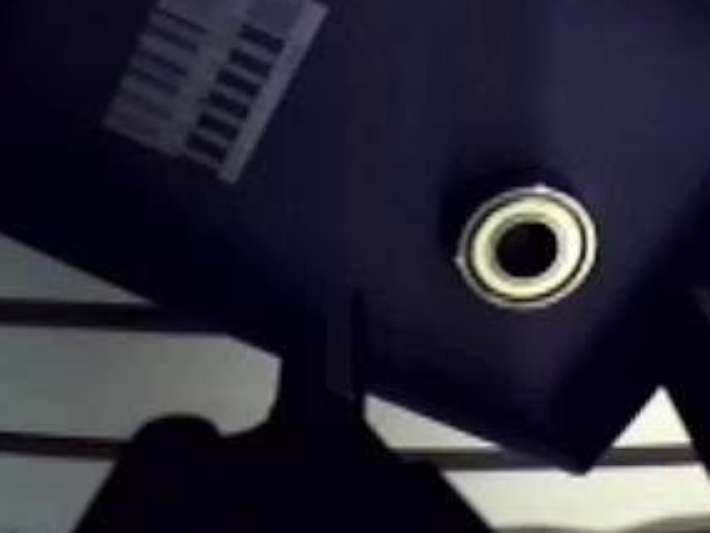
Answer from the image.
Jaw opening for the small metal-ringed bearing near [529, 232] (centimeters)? 3.4 cm
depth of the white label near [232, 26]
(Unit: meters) 0.216 m
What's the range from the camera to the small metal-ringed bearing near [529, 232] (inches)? 9.4 in
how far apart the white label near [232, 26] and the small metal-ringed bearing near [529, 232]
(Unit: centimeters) 8.9 cm
